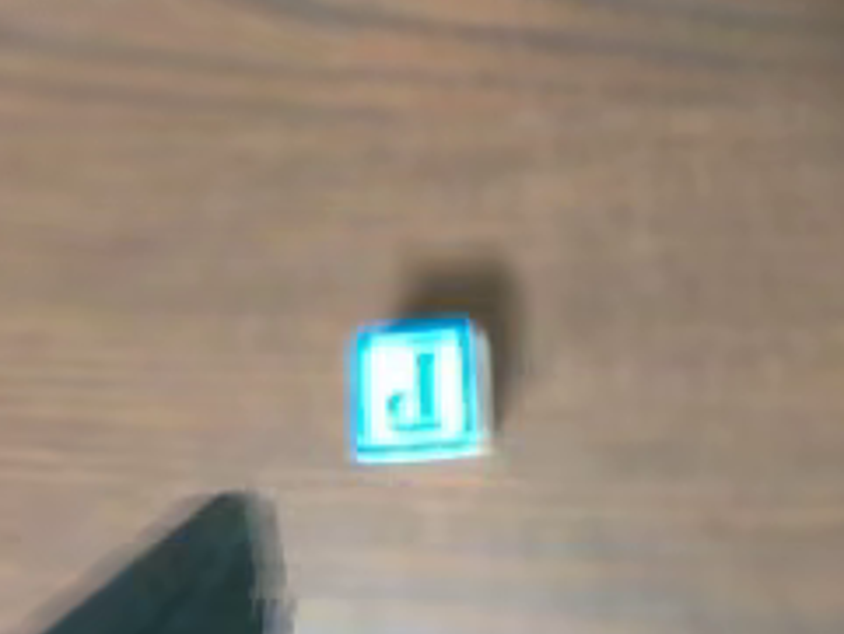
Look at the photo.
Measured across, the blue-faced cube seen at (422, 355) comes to 3.4 centimetres.
